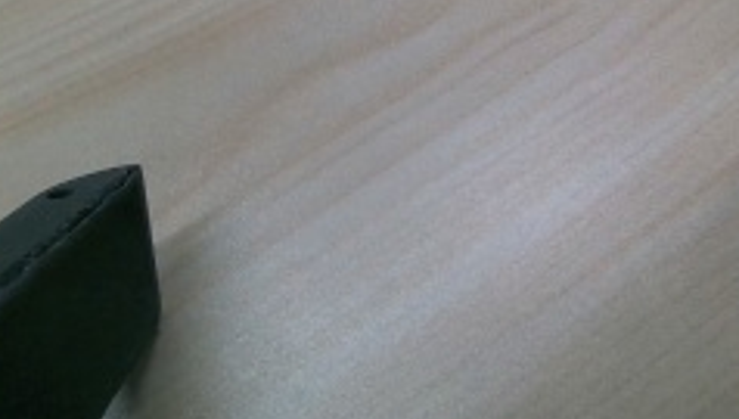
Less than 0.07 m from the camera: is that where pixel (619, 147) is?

no

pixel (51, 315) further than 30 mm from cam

yes

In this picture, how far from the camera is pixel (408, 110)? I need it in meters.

0.115 m, roughly.

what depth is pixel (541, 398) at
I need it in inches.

The depth is 3.9 in.

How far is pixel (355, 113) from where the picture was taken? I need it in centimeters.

11.5 cm or so.

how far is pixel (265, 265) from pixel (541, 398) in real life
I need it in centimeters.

That's roughly 4.6 cm.

